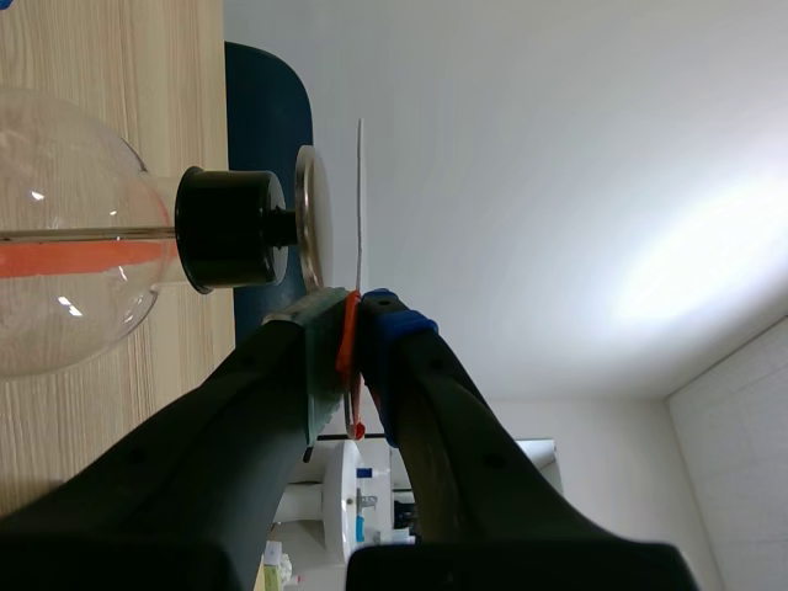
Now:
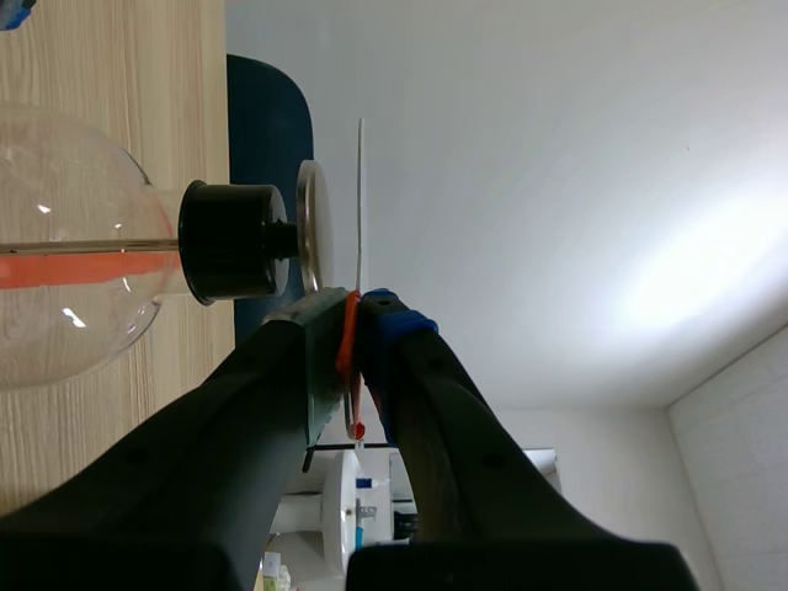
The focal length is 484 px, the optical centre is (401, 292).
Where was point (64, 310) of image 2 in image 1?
[60, 299]
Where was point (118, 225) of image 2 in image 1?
[114, 213]
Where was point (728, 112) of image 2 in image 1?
[731, 102]
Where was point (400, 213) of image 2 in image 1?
[400, 204]
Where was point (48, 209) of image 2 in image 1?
[42, 196]
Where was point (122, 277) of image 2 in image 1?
[118, 266]
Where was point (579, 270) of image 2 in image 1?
[579, 261]
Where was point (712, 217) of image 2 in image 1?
[713, 208]
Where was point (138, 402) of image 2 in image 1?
[138, 391]
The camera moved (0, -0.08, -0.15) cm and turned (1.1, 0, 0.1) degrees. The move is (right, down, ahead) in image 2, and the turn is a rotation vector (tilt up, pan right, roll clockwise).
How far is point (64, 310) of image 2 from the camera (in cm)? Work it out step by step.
Same point in image 1: (60, 299)
Lens distortion: small
Without the rotation = (60, 299) rotated by (-1.1, 0, -0.1) degrees = (60, 309)
Parallax in x = 60 - 64 = -4 px, too small to triangulate
Depth: about 13.3 cm
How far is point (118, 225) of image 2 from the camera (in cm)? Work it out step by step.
Same point in image 1: (114, 213)
Lens distortion: small
Without the rotation = (114, 213) rotated by (-1.1, 0, -0.1) degrees = (115, 223)
Parallax in x = 115 - 118 = -3 px, too small to triangulate
Depth: about 13.6 cm
